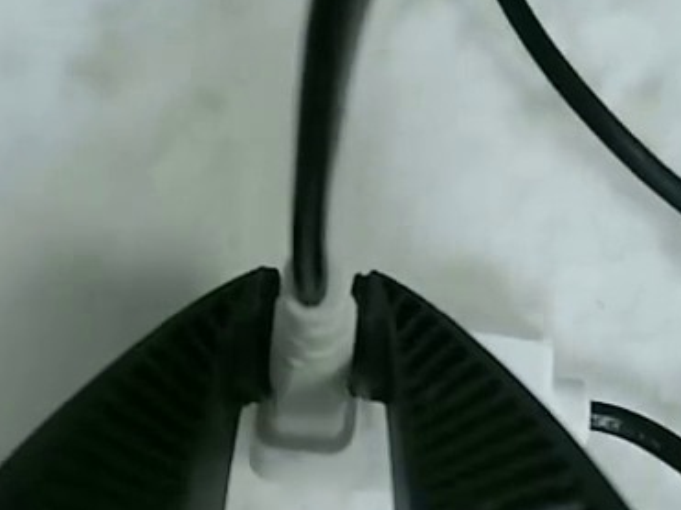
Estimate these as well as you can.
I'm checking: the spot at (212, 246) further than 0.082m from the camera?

yes

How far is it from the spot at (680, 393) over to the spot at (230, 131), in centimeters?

Best guess: 9.5cm.

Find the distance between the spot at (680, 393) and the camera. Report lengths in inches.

I'd estimate 5.9in.

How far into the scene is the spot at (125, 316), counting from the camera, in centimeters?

Roughly 15.0cm from the viewpoint.

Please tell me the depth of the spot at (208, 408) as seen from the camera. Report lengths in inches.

I'd say 4.2in.

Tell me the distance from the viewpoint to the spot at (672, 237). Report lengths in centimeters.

Maybe 15.1cm.

